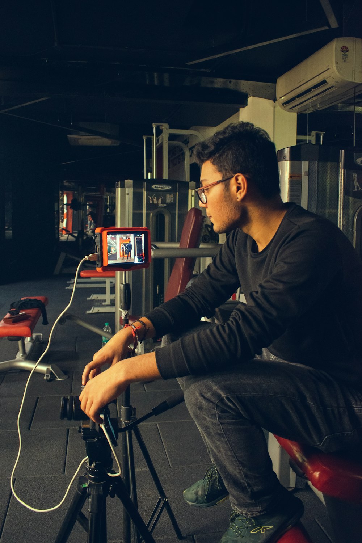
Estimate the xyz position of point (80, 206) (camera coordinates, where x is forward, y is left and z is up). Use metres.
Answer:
(9.97, 2.31, 1.49)

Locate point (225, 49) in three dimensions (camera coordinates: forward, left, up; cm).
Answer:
(327, -34, 169)

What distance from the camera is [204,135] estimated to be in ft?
23.0

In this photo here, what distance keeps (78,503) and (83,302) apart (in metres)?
4.89

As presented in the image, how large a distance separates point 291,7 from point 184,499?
3109 millimetres

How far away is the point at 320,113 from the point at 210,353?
16.8ft

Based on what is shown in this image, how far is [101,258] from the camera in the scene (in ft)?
4.67

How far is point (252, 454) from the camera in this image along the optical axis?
1053 mm

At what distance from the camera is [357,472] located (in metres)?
0.98

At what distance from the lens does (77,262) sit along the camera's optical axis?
9336 millimetres

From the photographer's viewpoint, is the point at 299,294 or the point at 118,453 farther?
the point at 118,453

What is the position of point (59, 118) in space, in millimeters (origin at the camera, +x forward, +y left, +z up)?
(6344, 1779, 2242)

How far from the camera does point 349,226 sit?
245cm

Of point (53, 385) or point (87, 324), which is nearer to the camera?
point (53, 385)

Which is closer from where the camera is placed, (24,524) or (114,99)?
(24,524)

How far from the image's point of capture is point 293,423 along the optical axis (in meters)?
1.07

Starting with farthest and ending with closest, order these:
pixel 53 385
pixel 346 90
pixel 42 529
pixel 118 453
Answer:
pixel 346 90 > pixel 53 385 > pixel 118 453 > pixel 42 529

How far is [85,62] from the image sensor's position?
3.87 meters

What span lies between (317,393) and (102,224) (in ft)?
30.5

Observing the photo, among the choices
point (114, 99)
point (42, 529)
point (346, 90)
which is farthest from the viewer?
point (114, 99)

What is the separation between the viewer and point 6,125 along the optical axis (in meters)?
7.21

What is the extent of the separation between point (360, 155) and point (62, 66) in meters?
2.95

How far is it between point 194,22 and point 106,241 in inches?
94.3
